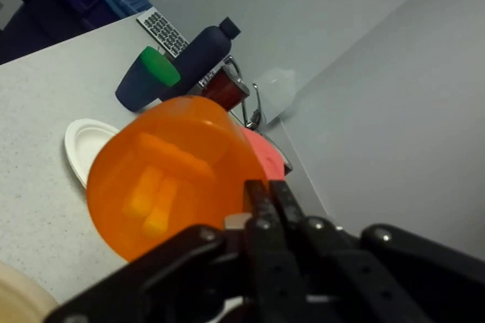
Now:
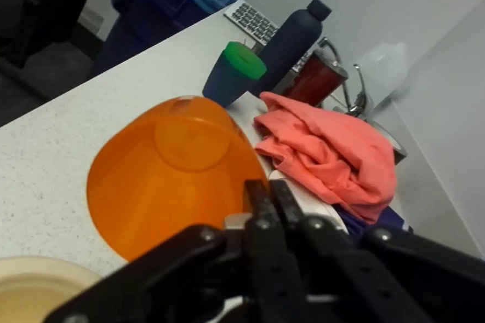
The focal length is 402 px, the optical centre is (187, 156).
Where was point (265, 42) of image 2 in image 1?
[174, 52]
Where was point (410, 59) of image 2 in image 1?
[298, 85]
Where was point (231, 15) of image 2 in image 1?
[144, 21]
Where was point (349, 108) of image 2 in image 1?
[246, 123]
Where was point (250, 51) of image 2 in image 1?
[165, 59]
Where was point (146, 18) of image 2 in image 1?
[53, 12]
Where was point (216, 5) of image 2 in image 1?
[128, 9]
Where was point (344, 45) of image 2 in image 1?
[244, 65]
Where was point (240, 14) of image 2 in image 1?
[152, 22]
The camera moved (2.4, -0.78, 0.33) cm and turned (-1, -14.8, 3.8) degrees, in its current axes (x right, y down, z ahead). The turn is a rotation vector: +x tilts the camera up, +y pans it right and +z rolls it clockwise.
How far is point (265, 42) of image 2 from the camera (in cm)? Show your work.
Match in image 1: (174, 52)
Lens distortion: small
With the camera's turn undone = (174, 52) rotated by (1, 14.8, -3.8) degrees = (272, 40)
Shift in x = 272 - 265 = 7 px, too small to triangulate
Estimated depth ≈ 125.3 cm
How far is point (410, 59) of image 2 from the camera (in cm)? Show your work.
Match in image 1: (298, 85)
Lens distortion: small
With the camera's turn undone = (298, 85) rotated by (1, 14.8, -3.8) degrees = (416, 57)
Shift in x = 416 - 410 = 6 px, too small to triangulate
Estimated depth ≈ 150.3 cm
